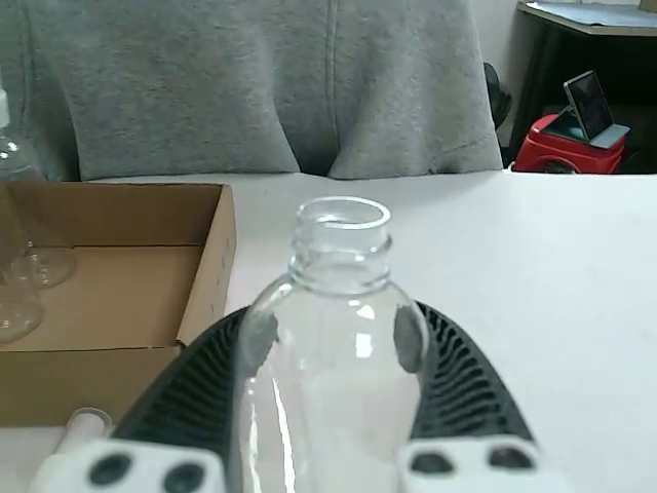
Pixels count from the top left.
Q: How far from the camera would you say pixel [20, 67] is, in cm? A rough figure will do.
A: Depth: 40 centimeters.
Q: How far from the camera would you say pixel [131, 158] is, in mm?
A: 484 millimeters or so.
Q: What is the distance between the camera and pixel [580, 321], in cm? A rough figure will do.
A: I'd say 33 centimeters.
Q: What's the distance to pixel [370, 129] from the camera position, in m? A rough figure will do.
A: Somewhere near 0.49 meters.
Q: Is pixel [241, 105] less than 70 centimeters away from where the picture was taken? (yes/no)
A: yes
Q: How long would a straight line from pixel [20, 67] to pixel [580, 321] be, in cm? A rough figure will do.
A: About 50 centimeters apart.
